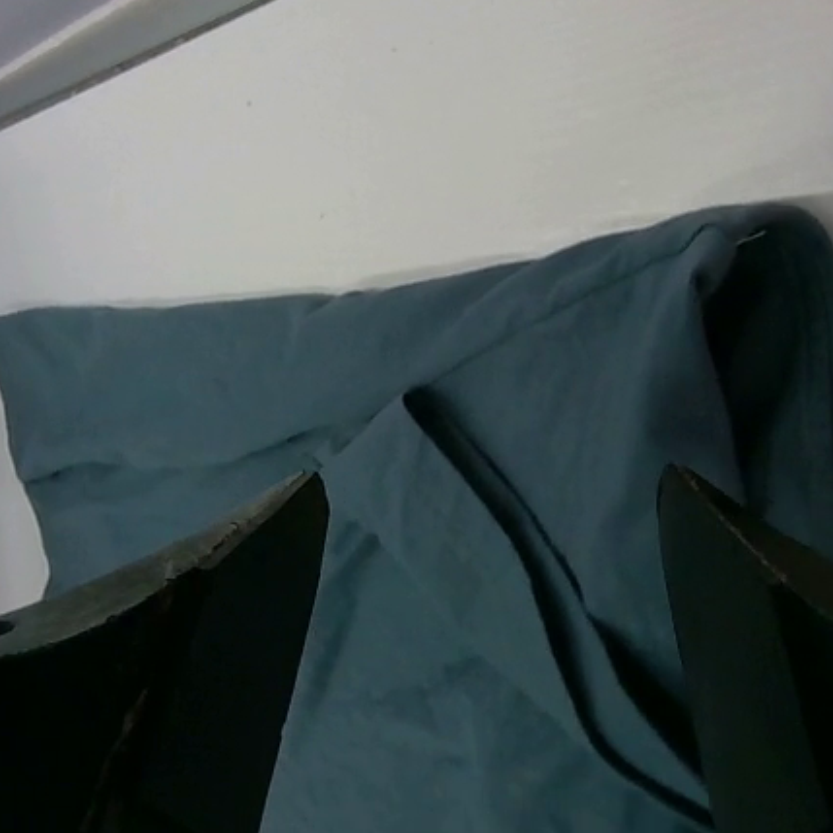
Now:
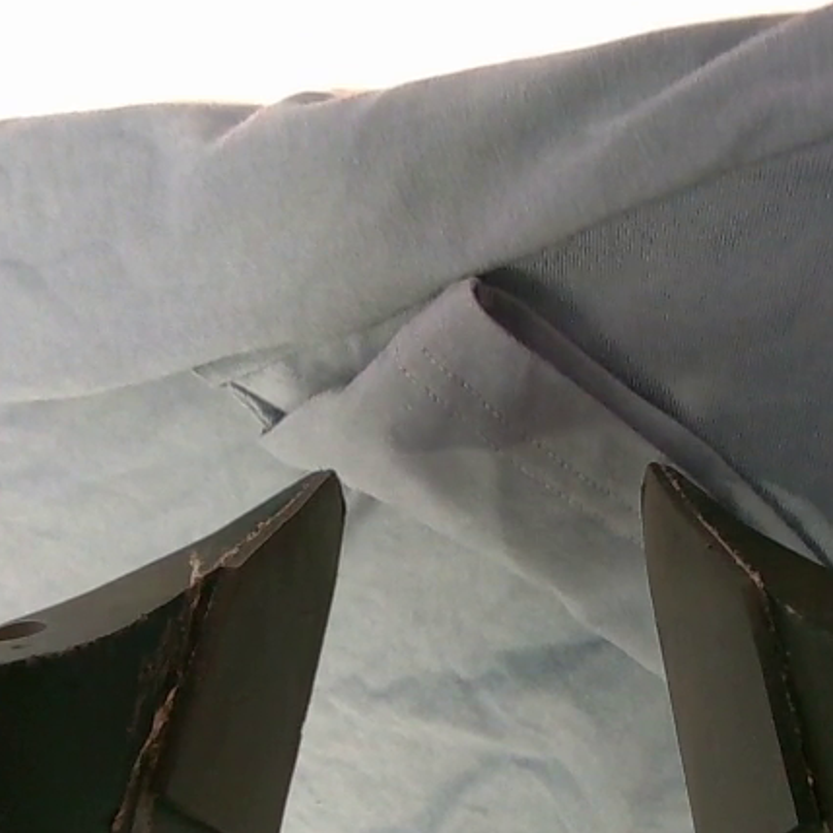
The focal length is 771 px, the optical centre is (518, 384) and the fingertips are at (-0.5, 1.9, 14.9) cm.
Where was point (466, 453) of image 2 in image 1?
[390, 493]
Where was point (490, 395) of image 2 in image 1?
[402, 456]
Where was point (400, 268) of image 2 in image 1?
[378, 384]
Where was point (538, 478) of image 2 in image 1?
[425, 517]
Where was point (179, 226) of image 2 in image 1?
[290, 358]
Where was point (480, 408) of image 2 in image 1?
[397, 464]
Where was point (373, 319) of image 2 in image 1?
[369, 414]
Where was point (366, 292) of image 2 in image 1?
[364, 396]
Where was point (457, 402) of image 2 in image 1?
[387, 460]
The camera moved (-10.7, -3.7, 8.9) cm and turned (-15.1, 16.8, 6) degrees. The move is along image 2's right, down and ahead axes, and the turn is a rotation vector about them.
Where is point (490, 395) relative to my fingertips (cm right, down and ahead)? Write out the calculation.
Same point in image 1: (402, 456)
Lens distortion: small
Corrected for the turn = (402, 456) rotated by (15.1, -16.8, -6) degrees = (148, 273)
Shift in x = 148 - 490 = -342 px
Pixels from centre = 148 - 518 = -370 px
Depth = (focal length · move right - pixels from centre · move ahead) / shift = (771 · (-10.7) - (-370) · 8.9) / (-342) = (-8249.7 - (-3293)) / (-342) = -4956.7 / (-342) = 14.5 cm
Right of the camera = (x - centre x) · depth / focal length = (490 - 518) · 14.5 / 771 = -0.5 cm
Down from the camera = (y - centre y) · depth / focal length = (395 - 384) · 14.5 / 771 = 0.2 cm
From the fingertips = (right, down, depth) - fingertips = (-0.5, 0.2, 14.5) - (-0.5, 1.9, 14.9) = (0.0, -1.7, -0.4) cm
Between the fingers? maybe
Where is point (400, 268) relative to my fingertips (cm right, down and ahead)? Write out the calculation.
Same point in image 1: (378, 384)
Lens distortion: small
Corrected for the turn = (378, 384) rotated by (15.1, -16.8, -6) degrees = (102, 194)
Shift in x = 102 - 400 = -298 px
Pixels from centre = 102 - 518 = -416 px
Depth = (focal length · move right - pixels from centre · move ahead) / shift = (771 · (-10.7) - (-416) · 8.9) / (-298) = (-8249.7 - (-3702.4)) / (-298) = -4547.3 / (-298) = 15.3 cm
Right of the camera = (x - centre x) · depth / focal length = (400 - 518) · 15.3 / 771 = -2.3 cm
Down from the camera = (y - centre y) · depth / focal length = (268 - 384) · 15.3 / 771 = -2.3 cm
From the fingertips = (right, down, depth) - fingertips = (-2.3, -2.3, 15.3) - (-0.5, 1.9, 14.9) = (-1.8, -4.2, 0.4) cm
Between the fingers? no
